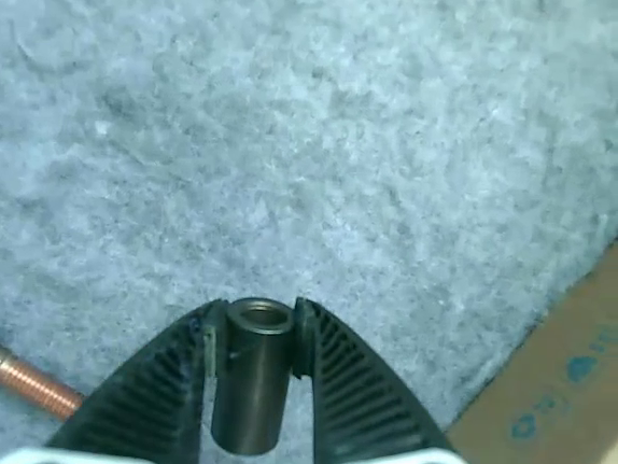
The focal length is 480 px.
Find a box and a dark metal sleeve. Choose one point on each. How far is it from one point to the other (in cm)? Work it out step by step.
Box: pixel (564, 397), depth ~ 13.0 cm
Dark metal sleeve: pixel (253, 379), depth ~ 11.4 cm
Offset across the image ~ 8.3 cm
Depth offset = 13.0 - 11.4 = 1.6 cm
Total distance = sqrt(offset across the image**2 + depth offset**2) = sqrt(8.3**2 + 1.6**2) = 8.5 cm
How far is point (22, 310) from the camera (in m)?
0.149
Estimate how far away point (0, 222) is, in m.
0.146
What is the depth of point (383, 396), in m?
0.092
